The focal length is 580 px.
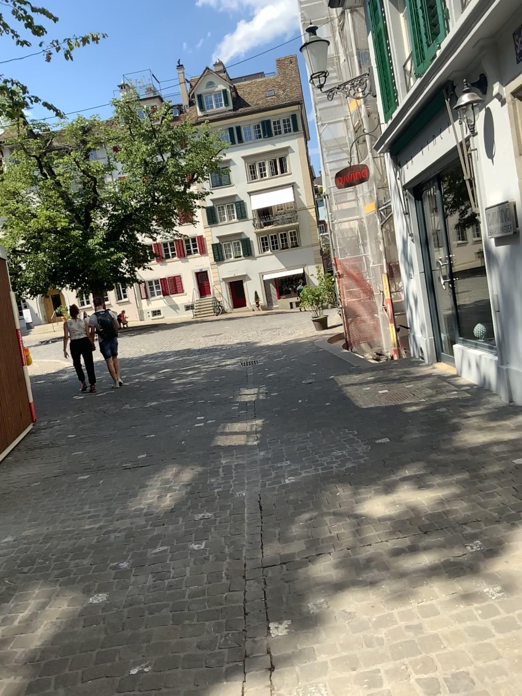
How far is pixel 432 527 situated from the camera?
3.07 meters

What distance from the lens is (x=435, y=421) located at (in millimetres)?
4996

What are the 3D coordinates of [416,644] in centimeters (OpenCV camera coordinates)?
(58, 111, 217)

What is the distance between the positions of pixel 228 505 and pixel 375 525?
1135 mm

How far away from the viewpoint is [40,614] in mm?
2873

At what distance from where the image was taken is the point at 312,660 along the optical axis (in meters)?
2.20

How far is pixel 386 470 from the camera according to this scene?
13.4ft

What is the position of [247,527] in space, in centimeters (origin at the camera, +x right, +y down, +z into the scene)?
(-9, 112, 358)

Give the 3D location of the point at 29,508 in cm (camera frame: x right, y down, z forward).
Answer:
(-176, 123, 441)

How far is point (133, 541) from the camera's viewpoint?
3600 mm

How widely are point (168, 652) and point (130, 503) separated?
1930 mm

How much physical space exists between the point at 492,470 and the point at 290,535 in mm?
1351

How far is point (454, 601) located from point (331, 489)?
1.58 meters

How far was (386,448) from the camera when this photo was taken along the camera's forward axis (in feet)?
14.9

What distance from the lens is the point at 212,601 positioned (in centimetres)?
277

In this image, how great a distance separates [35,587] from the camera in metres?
3.17
